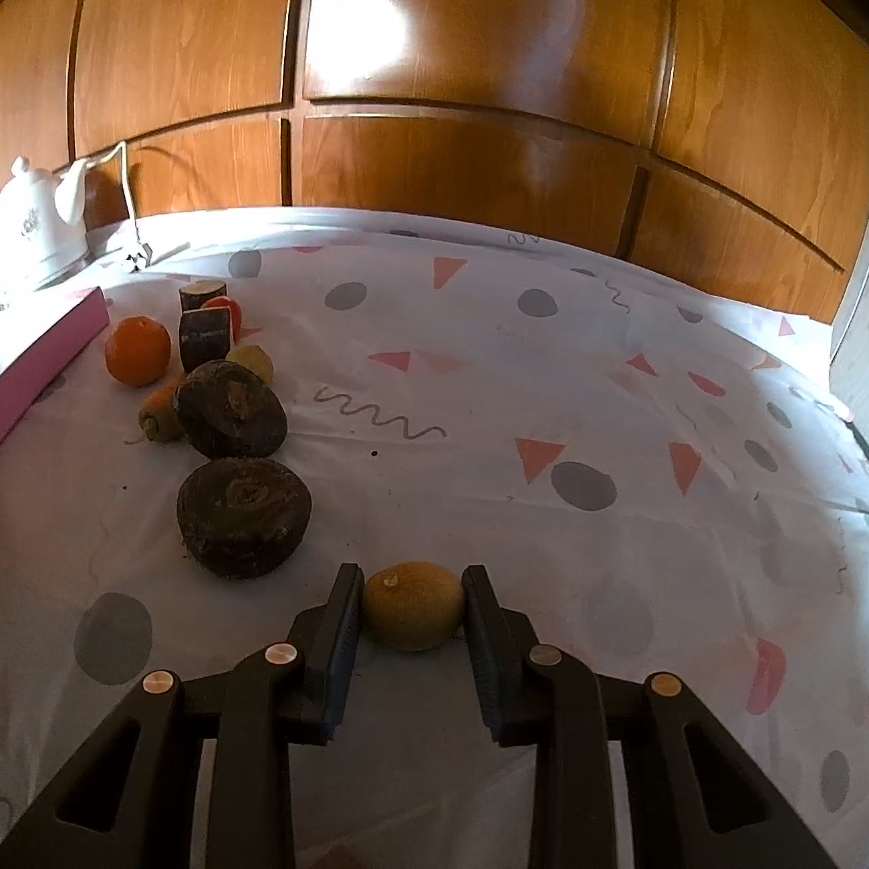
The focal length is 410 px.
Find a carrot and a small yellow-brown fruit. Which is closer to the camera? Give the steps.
Carrot: pixel (160, 415), depth ≈ 15.1 cm
Small yellow-brown fruit: pixel (414, 605), depth ≈ 10.2 cm
Comparison: 10.2 < 15.1
Closer to the camera: small yellow-brown fruit
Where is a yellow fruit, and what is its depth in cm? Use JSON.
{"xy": [254, 360], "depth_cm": 17.9}
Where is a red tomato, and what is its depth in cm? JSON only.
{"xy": [225, 310], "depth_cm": 18.8}
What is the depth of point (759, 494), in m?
0.174
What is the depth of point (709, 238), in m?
0.333
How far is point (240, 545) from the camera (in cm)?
11.2
